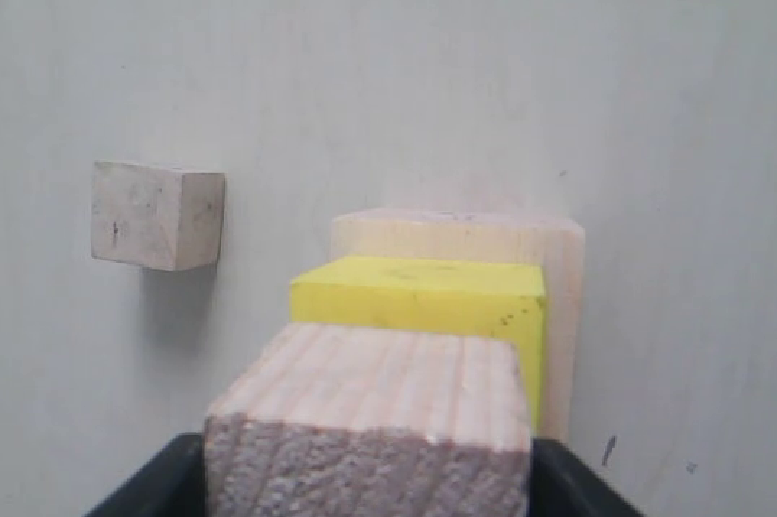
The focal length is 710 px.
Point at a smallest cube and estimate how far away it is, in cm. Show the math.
Location: (156, 215)
Endpoints: (91, 211), (223, 225)
Size in pixels = √((223 - 91)² + (225 - 211)²) = 133 px
True size ≈ 5.4 cm
Depth = focal length × true size / size in pixels = 710 × 5.4 / 133 = 28.8 cm
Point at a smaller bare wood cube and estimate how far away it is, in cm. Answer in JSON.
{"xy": [367, 491], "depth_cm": 9.9}
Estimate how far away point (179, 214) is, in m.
0.280
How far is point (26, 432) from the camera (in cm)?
35.7
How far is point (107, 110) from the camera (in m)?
0.321
